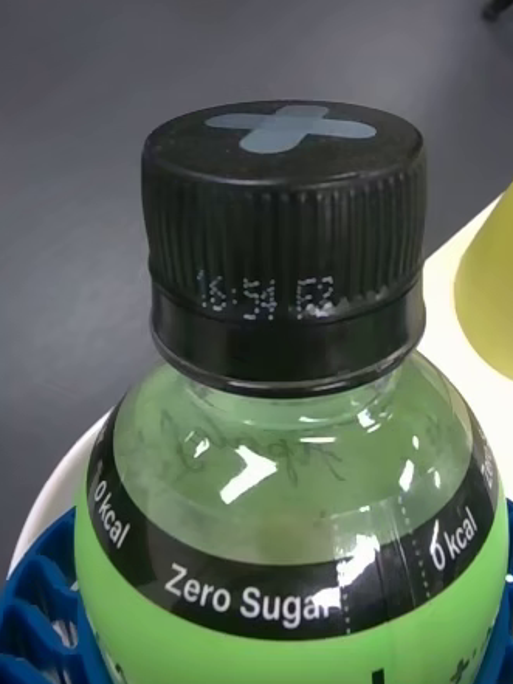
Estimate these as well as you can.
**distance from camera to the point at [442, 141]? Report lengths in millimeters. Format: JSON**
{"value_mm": 1419}

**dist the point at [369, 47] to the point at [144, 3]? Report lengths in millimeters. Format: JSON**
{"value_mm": 576}

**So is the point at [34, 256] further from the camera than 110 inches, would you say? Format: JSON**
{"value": false}

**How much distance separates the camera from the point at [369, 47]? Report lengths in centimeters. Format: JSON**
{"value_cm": 146.2}

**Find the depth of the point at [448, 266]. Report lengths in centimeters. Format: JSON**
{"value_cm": 53.5}

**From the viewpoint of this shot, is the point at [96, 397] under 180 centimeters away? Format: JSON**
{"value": true}

